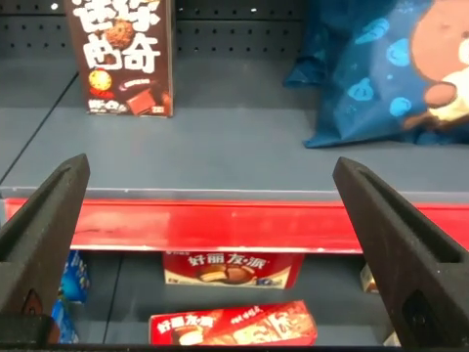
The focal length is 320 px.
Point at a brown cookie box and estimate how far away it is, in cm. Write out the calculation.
Pixel: (124, 54)
Edges: (77, 58), (171, 58)
Size in the image = 171 - 77 = 94 px
Physical size ≈ 9.1 cm
Distance = focal length · physical size / size in the image = 320 · 9.1 / 94 = 31.0 cm
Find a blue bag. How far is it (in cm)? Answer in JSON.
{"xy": [408, 72], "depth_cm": 24.9}
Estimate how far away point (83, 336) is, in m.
0.566
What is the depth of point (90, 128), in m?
0.322
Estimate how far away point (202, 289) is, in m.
0.635
